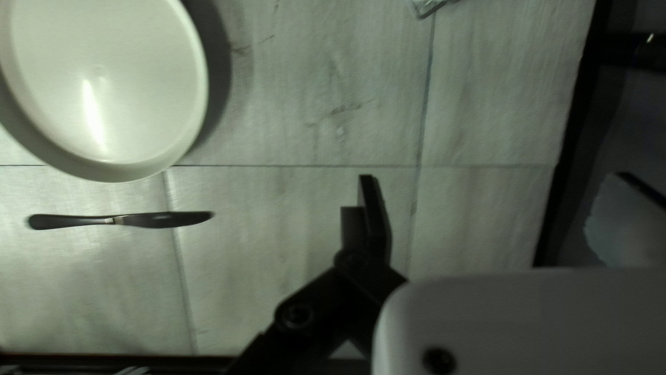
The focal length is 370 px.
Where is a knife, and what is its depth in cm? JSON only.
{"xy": [151, 219], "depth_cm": 47.7}
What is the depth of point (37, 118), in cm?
42.9
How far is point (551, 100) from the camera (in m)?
0.410
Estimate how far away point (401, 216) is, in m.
0.471
